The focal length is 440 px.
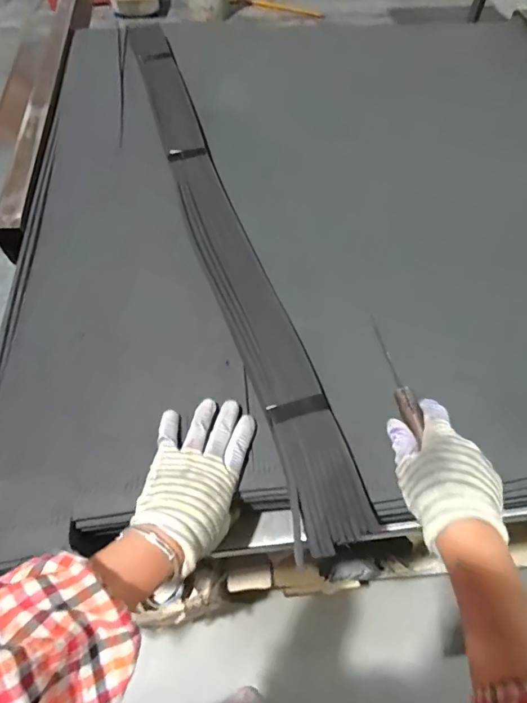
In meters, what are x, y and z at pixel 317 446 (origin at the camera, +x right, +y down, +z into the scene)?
(0.053, 0.093, 0.428)

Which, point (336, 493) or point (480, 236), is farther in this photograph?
point (480, 236)

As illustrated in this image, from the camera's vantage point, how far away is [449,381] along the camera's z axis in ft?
2.46

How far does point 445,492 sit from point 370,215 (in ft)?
1.92

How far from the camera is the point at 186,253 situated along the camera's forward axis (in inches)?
21.94

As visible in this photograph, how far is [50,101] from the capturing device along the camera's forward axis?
0.72 m

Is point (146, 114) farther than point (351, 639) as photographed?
No

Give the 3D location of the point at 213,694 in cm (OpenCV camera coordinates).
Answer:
(-11.9, 81.9, 104.2)

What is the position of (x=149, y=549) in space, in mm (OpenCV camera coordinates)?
(-92, 159, 352)

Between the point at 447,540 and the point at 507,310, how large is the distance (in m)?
0.52

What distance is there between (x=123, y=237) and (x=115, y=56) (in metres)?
0.46

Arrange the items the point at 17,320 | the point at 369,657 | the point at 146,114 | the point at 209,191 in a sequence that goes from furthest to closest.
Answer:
the point at 369,657 > the point at 146,114 > the point at 209,191 > the point at 17,320

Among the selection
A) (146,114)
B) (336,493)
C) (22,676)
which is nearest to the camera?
(22,676)

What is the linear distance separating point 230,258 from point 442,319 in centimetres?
42.0

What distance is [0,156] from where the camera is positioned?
0.75 metres

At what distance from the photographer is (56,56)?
785 mm

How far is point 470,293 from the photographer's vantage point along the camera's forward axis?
2.463 feet

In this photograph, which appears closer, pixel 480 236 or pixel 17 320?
pixel 17 320

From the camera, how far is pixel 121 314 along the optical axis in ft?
1.74

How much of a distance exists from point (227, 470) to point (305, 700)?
93.5 cm

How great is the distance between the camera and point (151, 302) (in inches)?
20.88

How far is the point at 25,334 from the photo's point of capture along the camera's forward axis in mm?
509

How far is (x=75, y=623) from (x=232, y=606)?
95.1 centimetres
